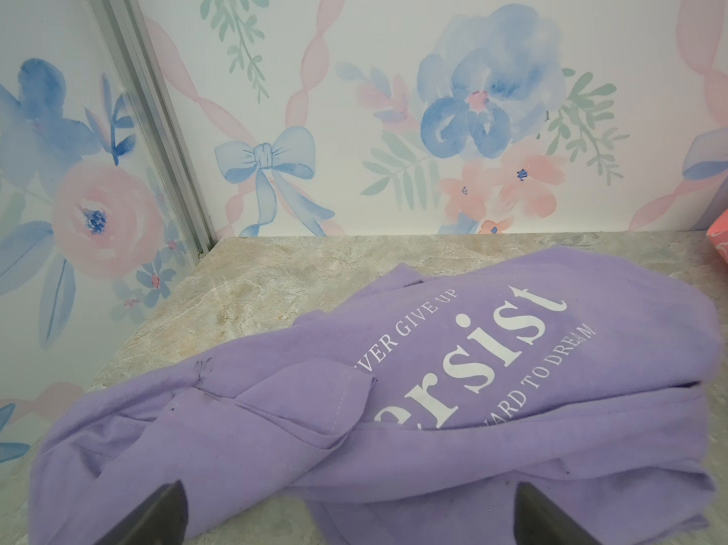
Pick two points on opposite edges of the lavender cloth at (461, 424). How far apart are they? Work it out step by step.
Actual span ≈ 39.8 cm
Edge pixels: (32, 472), (704, 398)
Span in the image = √((704 − 32)² + (472 − 398)²) = 676 px
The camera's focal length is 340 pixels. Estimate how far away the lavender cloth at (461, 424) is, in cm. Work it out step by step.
Distance from the camera = focal length × actual span / span in the image = 340 × 39.8 / 676 = 20.0 cm
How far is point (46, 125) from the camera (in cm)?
31.8
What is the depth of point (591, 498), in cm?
17.3
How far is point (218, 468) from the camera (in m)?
0.193
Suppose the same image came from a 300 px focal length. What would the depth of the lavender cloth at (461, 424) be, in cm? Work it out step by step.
Distance from the camera = focal length × actual span / span in the image = 300 × 39.8 / 676 = 17.7 cm
